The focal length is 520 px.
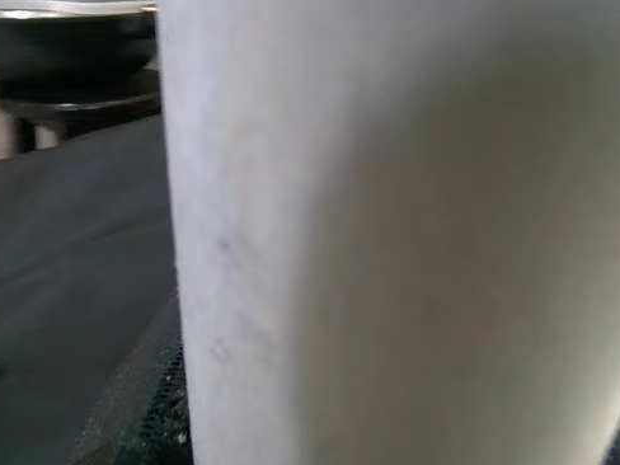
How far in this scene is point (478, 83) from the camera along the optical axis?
0.156 feet

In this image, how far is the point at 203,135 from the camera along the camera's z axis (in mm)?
55

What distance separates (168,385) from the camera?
0.222ft

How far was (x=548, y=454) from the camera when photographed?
6.4 cm

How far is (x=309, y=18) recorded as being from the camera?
0.048 metres

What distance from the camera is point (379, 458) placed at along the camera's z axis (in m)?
0.061

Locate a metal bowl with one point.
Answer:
[33,26]

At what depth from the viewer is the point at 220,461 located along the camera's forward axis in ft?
0.212

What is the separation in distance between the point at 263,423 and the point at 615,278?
4.3 centimetres

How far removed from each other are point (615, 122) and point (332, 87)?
2.7cm

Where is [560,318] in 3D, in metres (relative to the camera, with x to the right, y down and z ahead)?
(0.027, 0.009, 0.056)

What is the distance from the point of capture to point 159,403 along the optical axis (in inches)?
2.61

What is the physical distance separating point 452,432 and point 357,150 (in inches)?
1.35

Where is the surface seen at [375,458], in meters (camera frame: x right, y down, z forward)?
(0.008, 0.026, 0.061)
